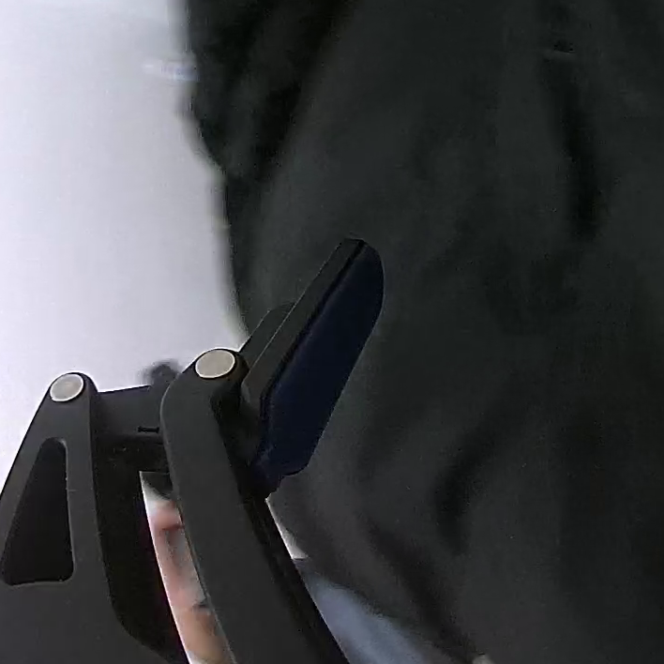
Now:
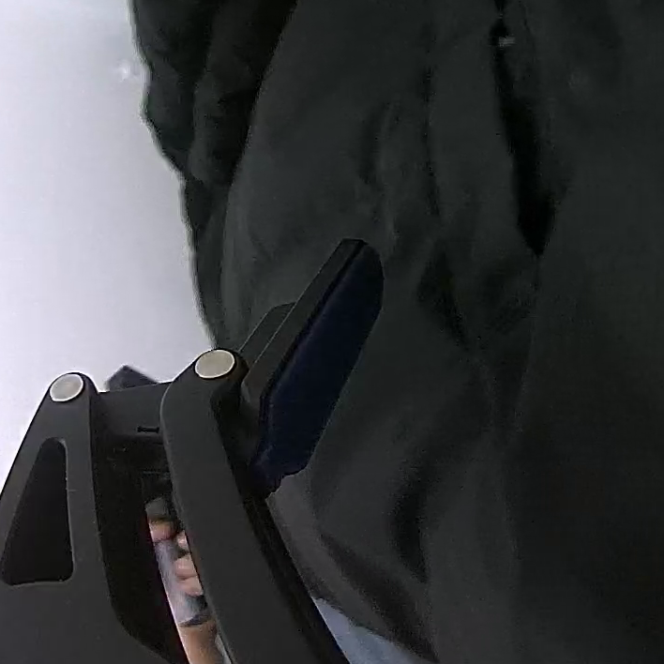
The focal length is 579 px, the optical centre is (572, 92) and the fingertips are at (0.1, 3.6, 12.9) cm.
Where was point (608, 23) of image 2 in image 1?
[657, 41]
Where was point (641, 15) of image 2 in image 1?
out of view
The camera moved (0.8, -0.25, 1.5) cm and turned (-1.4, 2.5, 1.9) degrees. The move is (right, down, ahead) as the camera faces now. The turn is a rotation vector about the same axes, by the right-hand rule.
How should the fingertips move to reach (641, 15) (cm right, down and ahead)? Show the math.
Same point in image 1: out of view, so can't triangulate
Estimated depth ≈ 11.4 cm
Right of the camera = (x − centre x) × depth / focal length = (641 − 572) × 11.4 / 579 = 1.4 cm
Down from the camera = (y − centre y) × depth / focal length = (15 − 92) × 11.4 / 579 = -1.5 cm
From the fingertips = (right, down, depth) − fingertips = (1.4, -1.5, 11.4) − (0.1, 3.6, 12.9) = (1.3, -5.1, -1.5) cm
Between the fingers? no
